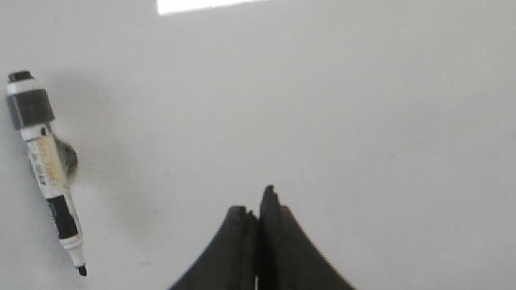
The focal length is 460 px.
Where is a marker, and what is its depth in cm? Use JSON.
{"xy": [48, 169], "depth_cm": 29.5}
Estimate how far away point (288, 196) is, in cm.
36.8
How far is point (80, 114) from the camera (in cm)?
31.9
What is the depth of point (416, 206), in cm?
39.7
